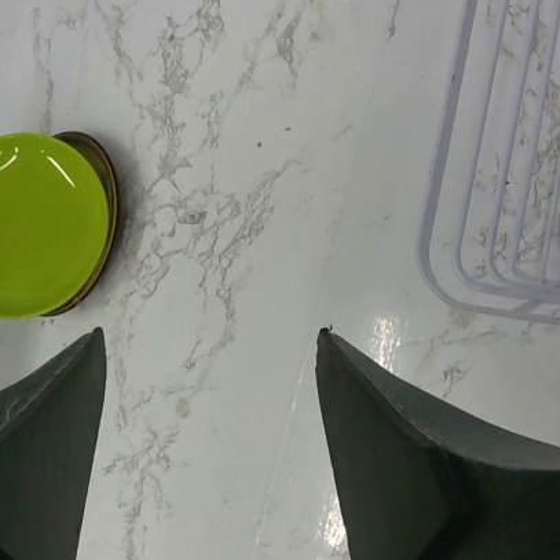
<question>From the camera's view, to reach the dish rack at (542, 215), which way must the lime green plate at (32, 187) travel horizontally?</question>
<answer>right</answer>
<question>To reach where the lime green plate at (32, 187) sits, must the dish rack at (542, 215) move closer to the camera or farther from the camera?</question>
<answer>farther</answer>
